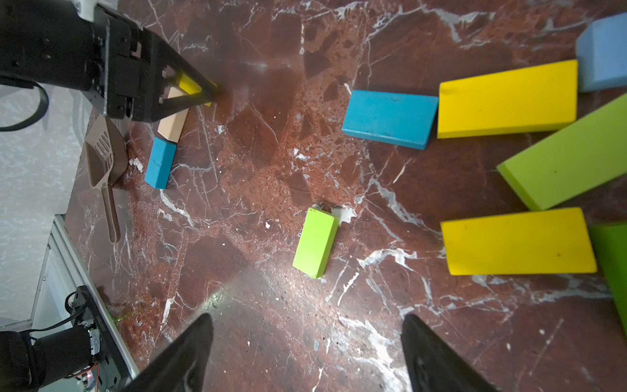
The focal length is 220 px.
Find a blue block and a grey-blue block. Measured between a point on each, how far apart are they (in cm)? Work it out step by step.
Blue block: at (386, 117), depth: about 15.5 cm
Grey-blue block: at (164, 149), depth: about 28.5 cm
Gap across the image: about 24.1 cm
Depth gap = 28.5 - 15.5 = 13.0 cm
Straight-line distance = sqrt(gap across the image^2 + depth gap^2) = sqrt(24.1^2 + 13.0^2) = 27.4 cm
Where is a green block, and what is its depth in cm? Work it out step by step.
Pixel: (316, 236)
Edge pixels: (306, 274), (324, 212)
Apparent size = sqrt((324 - 306)^2 + (274 - 212)^2) = 65 px
Physical size: about 5.0 cm
Distance from the camera = focal length * physical size / apparent size = 220 * 5.0 / 65 = 16.9 cm
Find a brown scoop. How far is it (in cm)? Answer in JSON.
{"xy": [105, 147], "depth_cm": 37.1}
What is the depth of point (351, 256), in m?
0.178
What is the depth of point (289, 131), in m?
0.212
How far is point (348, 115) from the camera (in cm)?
16.9
